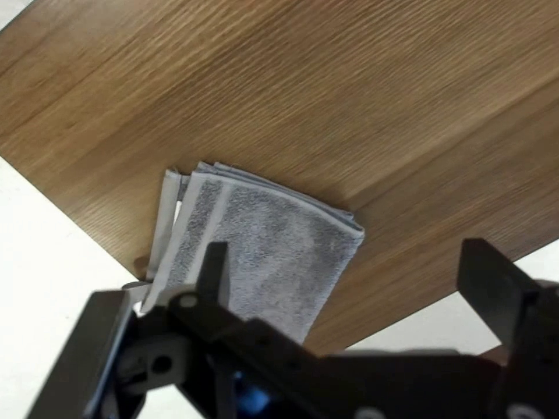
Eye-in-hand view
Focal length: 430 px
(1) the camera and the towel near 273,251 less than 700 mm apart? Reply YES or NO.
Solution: YES
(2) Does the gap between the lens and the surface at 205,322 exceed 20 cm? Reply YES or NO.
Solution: NO
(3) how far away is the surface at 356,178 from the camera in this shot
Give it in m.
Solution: approx. 0.384 m
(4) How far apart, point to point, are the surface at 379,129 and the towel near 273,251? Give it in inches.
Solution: approx. 5.6 in
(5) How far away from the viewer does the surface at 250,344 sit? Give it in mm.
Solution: approx. 89 mm
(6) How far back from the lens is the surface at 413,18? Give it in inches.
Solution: approx. 12.7 in
